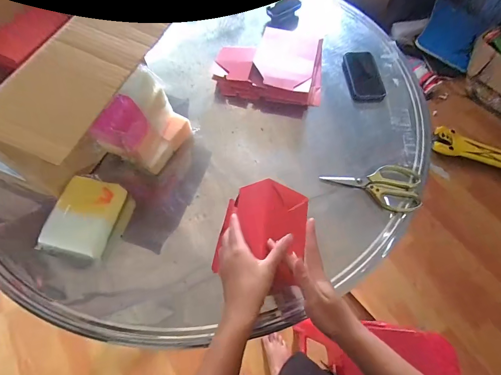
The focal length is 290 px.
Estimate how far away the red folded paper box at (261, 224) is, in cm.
44.5
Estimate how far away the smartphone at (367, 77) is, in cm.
74.4
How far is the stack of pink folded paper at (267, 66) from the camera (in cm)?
74.4
